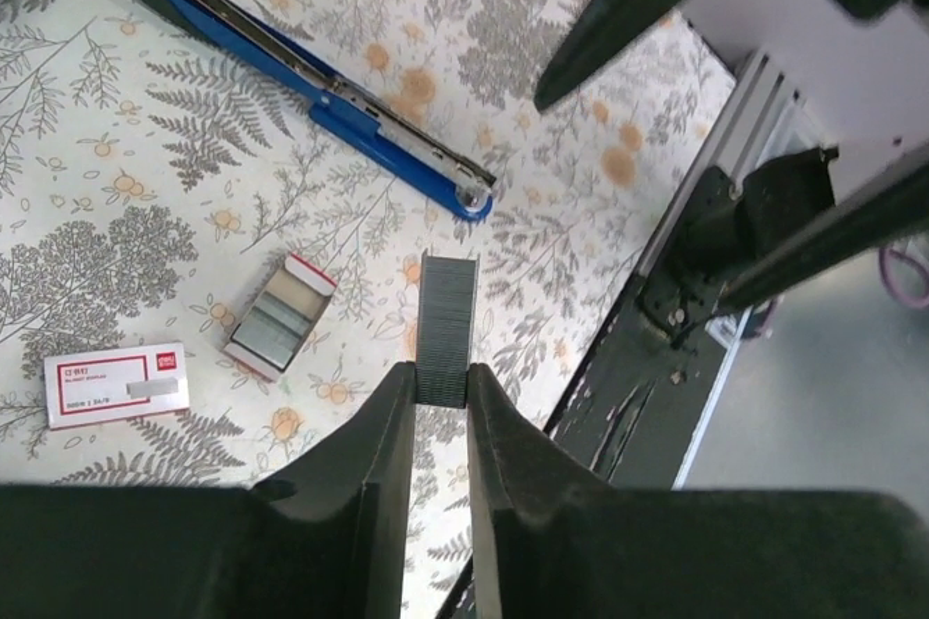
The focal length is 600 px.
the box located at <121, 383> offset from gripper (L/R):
left 18 cm
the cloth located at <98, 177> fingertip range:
31 cm
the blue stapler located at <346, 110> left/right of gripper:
left
